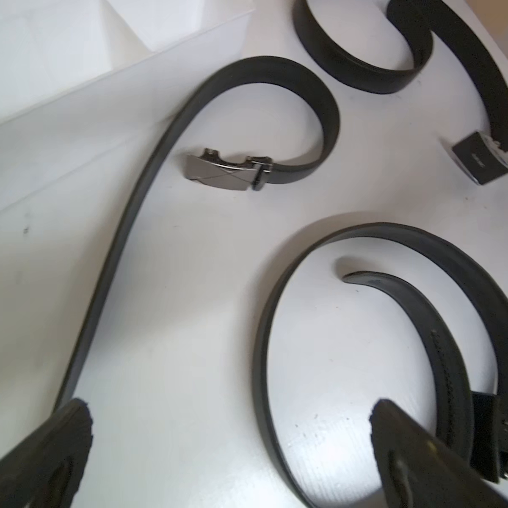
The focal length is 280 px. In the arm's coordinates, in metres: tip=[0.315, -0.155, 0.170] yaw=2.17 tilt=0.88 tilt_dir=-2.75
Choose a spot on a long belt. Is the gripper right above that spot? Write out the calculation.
Long belt: pixel (135, 197)
Spot straight below the gripper: (187, 389)
Error right in the image ≈ -0.056 m
Error up in the image ≈ 0.146 m
Image right, in the arm's axes = (cos(yaw), sin(yaw)) = (cos(2.17), sin(2.17)) = (-0.564, 0.826)
Image up, in the arm's axes = (-sin(yaw), cos(yaw)) = (-0.826, -0.564)
Move = error right × image right + error up × image up = -0.056 × (-0.564, 0.826) + 0.146 × (-0.826, -0.564) = (-0.089, -0.129) m
Goal = tip + move = (0.315, -0.155) + (-0.089, -0.129) = (0.226, -0.284) m
Length of the move = √((-0.089)² + (-0.129)²) = 0.157 m
Lined up (within 0.02 m)? 0.157 ≥ 0.02, so no
